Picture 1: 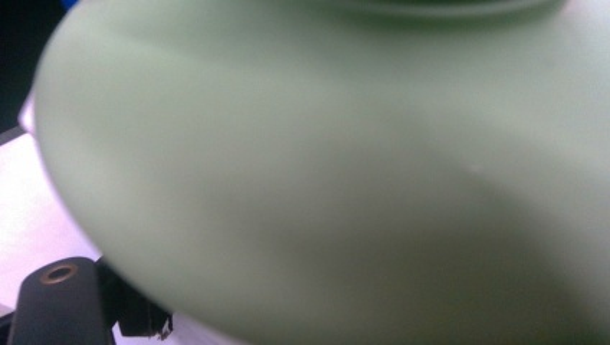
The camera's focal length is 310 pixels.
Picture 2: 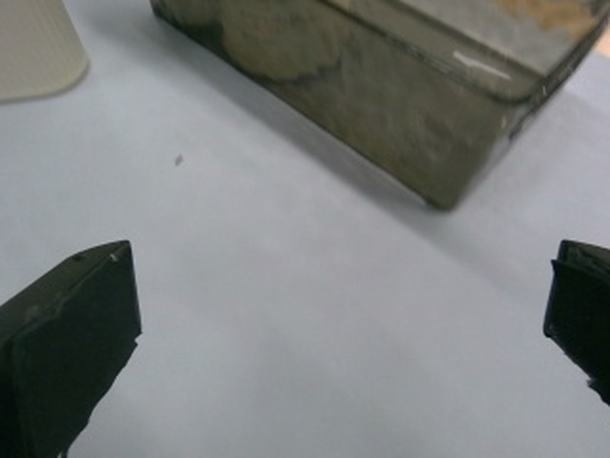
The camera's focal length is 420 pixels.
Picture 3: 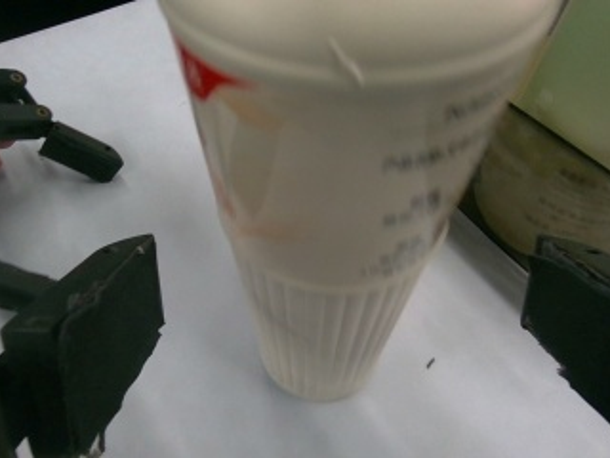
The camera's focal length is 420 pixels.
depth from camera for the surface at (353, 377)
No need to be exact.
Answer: 16 centimetres
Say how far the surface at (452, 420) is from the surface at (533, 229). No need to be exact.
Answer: 10 centimetres
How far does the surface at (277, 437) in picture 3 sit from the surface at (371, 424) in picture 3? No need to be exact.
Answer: 4 centimetres
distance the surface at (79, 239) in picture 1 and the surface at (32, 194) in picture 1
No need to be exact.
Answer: 8 centimetres
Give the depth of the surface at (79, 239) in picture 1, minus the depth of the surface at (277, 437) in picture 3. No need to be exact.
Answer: 12 centimetres
